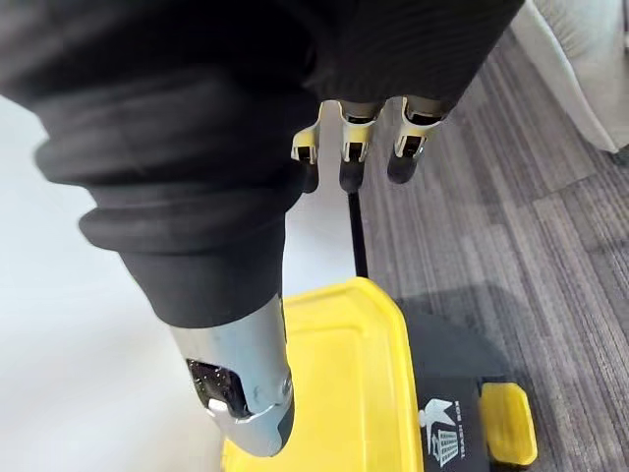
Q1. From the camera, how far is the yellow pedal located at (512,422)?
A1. Roughly 18.5 in.

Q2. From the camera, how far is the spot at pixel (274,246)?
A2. Roughly 2.4 in.

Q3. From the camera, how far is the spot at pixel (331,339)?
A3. Roughly 12.7 in.

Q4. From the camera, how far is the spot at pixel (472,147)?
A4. Roughly 28.1 in.

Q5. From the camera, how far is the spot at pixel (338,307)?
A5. Roughly 12.8 in.

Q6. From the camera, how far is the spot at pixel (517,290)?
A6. Roughly 22.3 in.

